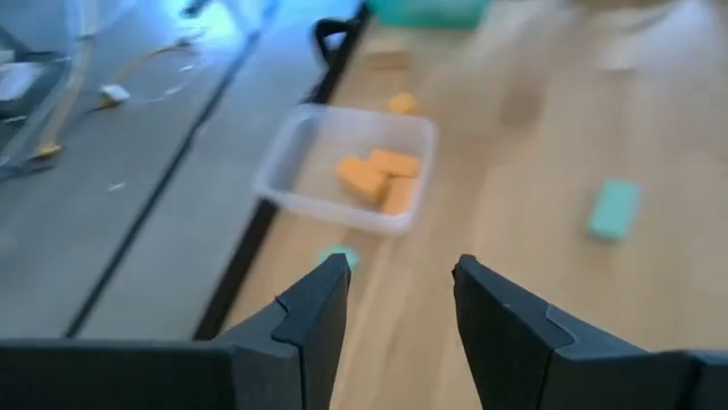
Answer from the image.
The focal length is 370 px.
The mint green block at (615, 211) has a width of 4.0 centimetres.
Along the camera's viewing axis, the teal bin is 56.7 centimetres out.
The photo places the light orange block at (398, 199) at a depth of 42.8 centimetres.
